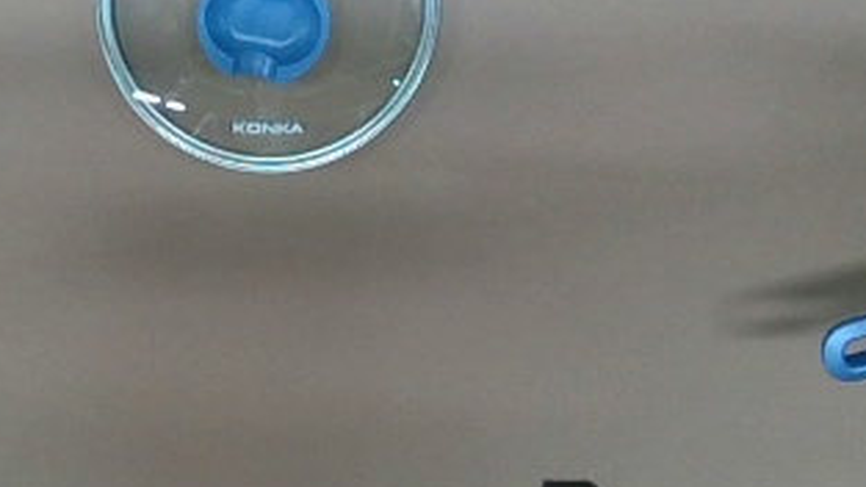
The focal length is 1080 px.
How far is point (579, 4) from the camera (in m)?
0.536
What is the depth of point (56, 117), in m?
0.547
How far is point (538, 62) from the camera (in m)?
0.543
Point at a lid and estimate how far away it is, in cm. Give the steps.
Position in the image: (266, 1)
Endpoints: (100, 2), (438, 2)
Span in pixels = 438 - 100 = 338 px
Physical span ~ 16.6 cm
Distance from the camera = focal length * physical span / span in pixels = 1080 * 16.6 / 338 = 53.0 cm
